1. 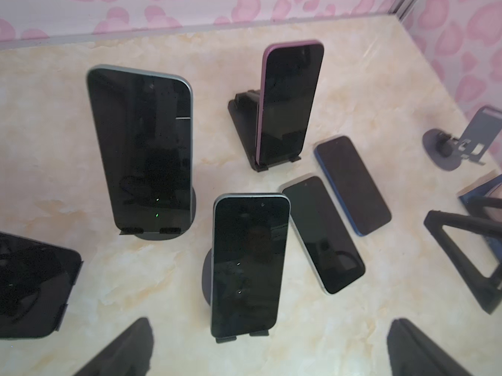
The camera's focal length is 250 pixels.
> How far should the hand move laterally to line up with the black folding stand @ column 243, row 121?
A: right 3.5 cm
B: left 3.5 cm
B: left 3.5 cm
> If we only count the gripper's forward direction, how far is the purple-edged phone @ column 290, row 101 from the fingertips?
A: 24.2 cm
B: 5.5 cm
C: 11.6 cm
A: 24.2 cm
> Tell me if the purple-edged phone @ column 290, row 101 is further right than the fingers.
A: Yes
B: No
A: Yes
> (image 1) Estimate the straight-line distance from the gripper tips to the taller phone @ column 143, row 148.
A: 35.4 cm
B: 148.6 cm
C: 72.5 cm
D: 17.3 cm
D: 17.3 cm
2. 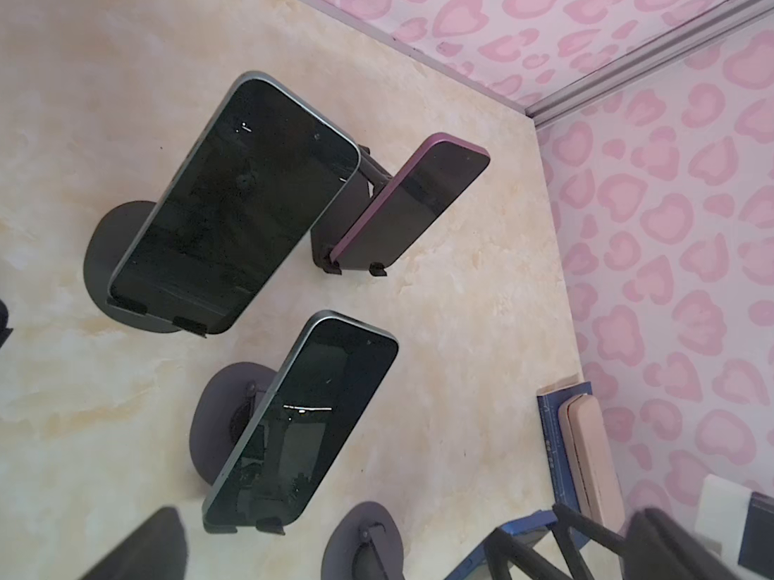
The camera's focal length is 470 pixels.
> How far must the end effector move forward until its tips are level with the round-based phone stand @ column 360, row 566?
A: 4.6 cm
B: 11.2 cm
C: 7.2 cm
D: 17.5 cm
D: 17.5 cm
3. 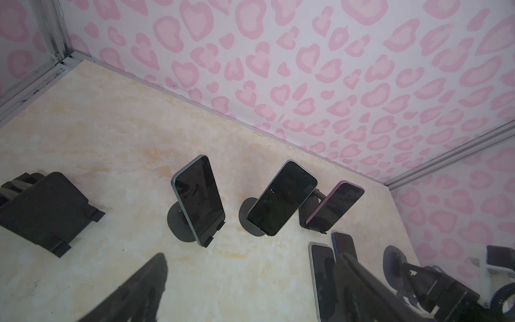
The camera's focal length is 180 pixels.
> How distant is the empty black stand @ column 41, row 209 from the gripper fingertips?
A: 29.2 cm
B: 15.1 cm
A: 29.2 cm
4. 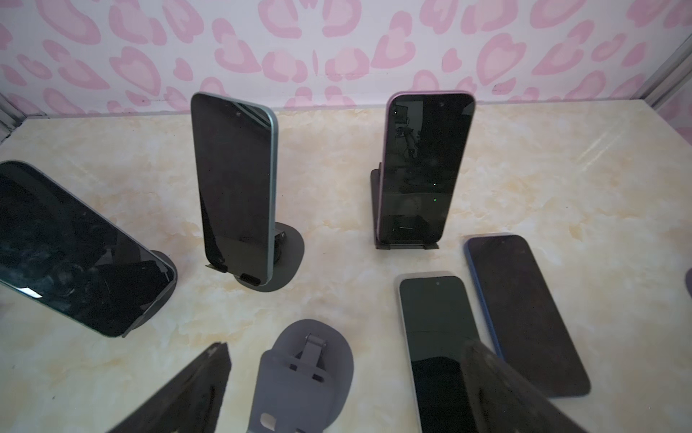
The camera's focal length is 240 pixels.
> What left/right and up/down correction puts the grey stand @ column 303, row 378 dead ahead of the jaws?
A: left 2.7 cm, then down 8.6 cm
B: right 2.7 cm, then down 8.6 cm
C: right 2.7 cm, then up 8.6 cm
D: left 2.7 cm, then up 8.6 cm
A: left 2.7 cm, then down 8.6 cm
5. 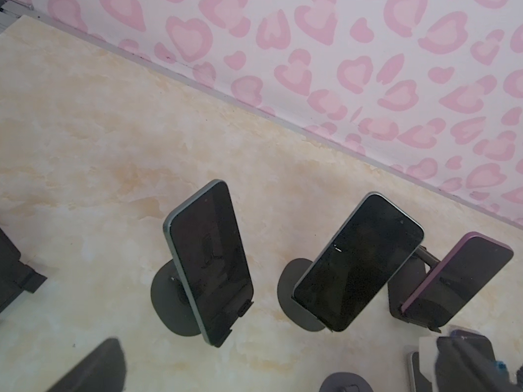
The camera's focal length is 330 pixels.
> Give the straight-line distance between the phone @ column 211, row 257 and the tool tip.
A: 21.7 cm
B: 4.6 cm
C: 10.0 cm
A: 21.7 cm
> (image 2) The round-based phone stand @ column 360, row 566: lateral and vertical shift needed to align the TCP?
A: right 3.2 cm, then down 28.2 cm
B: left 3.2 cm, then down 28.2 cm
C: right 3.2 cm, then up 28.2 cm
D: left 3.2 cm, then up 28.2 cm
B: left 3.2 cm, then down 28.2 cm
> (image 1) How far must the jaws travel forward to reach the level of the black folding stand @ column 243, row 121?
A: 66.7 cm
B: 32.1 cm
B: 32.1 cm
